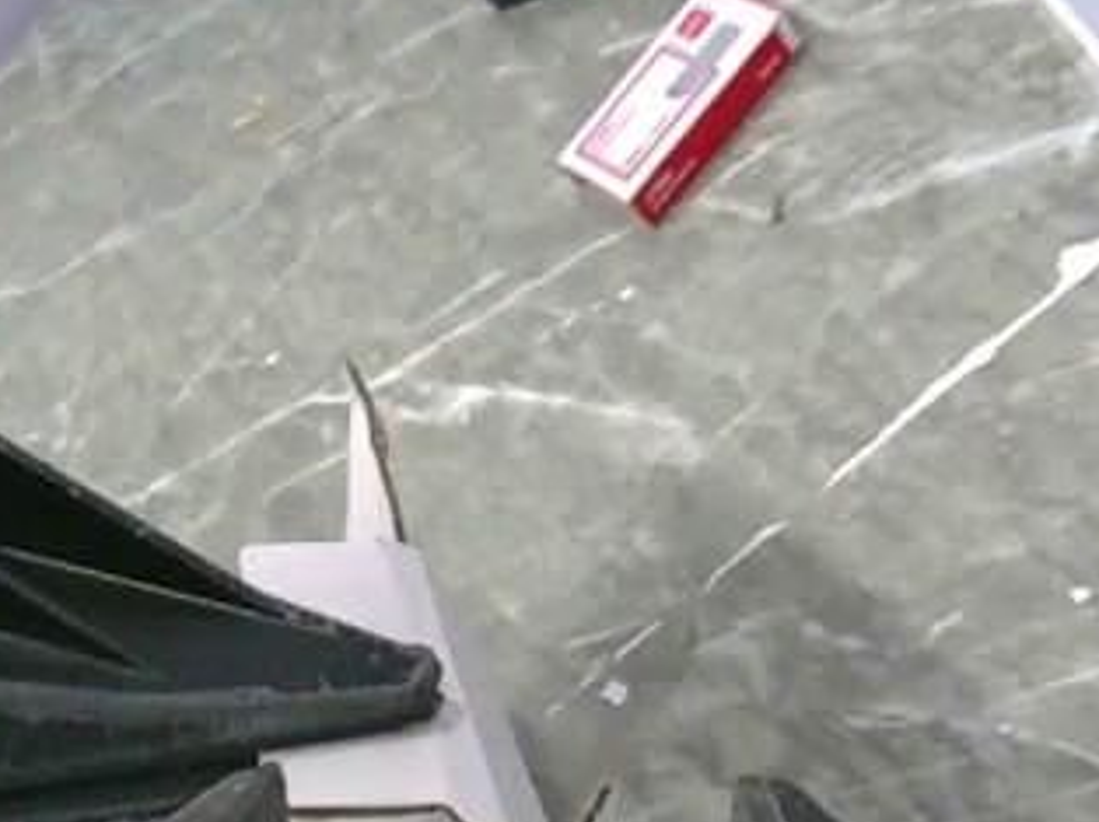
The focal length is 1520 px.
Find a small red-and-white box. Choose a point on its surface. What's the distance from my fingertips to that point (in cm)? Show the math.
Where the fingertips would meet: at (511, 810), depth ~ 14.9 cm
Small red-and-white box: at (712, 64), depth ~ 45.4 cm
Ahead = object depth - fingertip depth = 45.4 - 14.9 = 30.5 cm
Right of the fingertips ~ 4.8 cm
Down from the fingertips ~ -18.5 cm
Straight-line distance = sqrt(ahead**2 + right**2 + down**2) = sqrt(30.5**2 + 4.8**2 + (-18.5)**2) = 36.0 cm
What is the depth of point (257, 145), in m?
0.589
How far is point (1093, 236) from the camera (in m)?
0.383
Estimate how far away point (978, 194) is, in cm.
40.6
